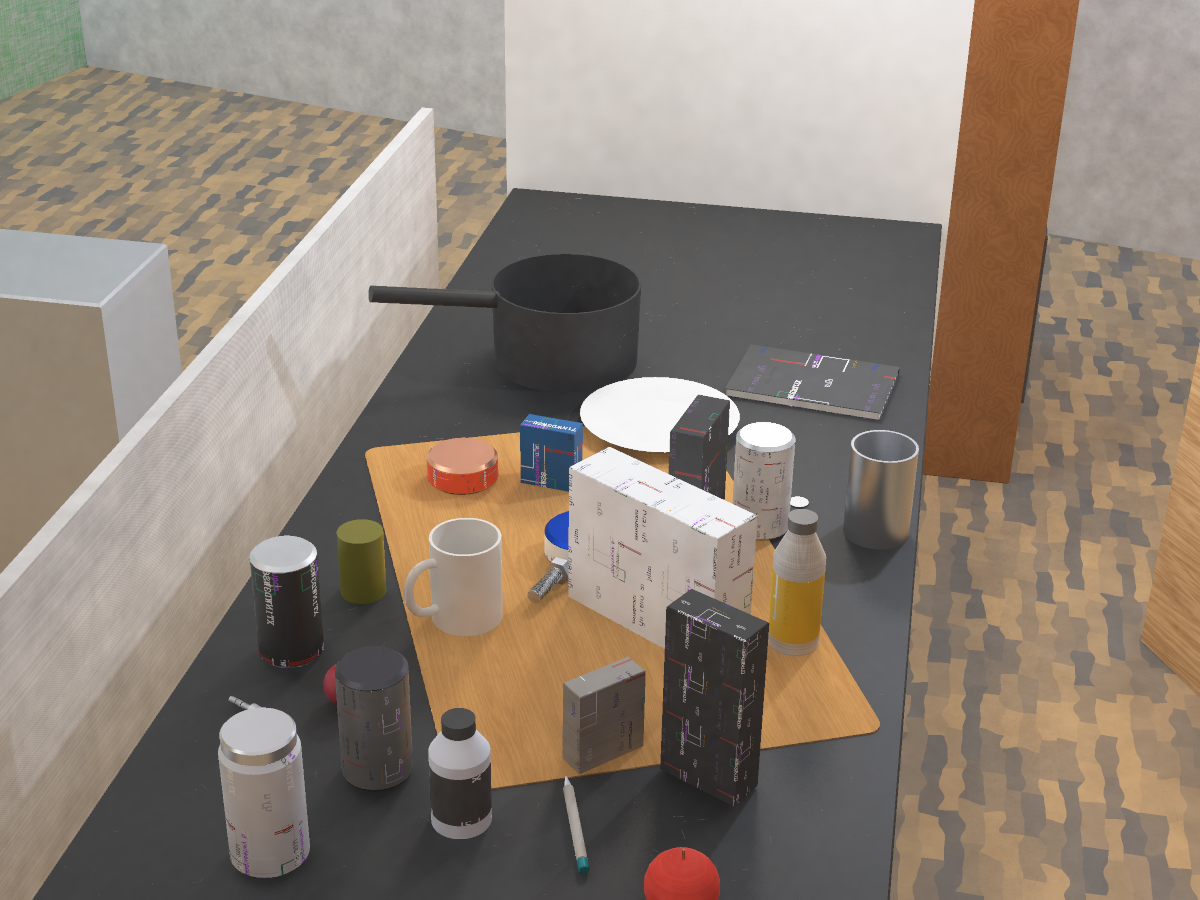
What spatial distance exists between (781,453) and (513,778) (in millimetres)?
517

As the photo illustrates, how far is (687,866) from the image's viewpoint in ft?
4.80

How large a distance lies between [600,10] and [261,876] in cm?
169.6

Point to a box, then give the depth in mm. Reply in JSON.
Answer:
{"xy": [603, 714], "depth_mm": 1636}

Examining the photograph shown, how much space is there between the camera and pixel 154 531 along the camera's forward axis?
2020 millimetres

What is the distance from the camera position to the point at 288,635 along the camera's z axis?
5.803 feet

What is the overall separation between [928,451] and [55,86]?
327.2 cm

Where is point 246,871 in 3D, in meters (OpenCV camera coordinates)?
(-0.304, 0.362, 1.521)

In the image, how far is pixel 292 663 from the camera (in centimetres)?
178.6

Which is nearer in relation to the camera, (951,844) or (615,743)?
(615,743)

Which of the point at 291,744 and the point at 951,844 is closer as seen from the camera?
the point at 291,744

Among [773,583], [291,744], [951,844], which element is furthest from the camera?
[951,844]

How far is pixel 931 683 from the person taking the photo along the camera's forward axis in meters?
2.83

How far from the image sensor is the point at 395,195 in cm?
280.5

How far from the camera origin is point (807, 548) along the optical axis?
5.798 feet

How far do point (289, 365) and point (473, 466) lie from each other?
1.450 feet

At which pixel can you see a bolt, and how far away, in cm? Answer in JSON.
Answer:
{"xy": [550, 579], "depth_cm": 190.6}

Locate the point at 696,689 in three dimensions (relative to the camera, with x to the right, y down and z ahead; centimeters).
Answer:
(8.6, 21.5, 158.6)

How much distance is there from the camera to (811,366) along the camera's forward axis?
2382 millimetres
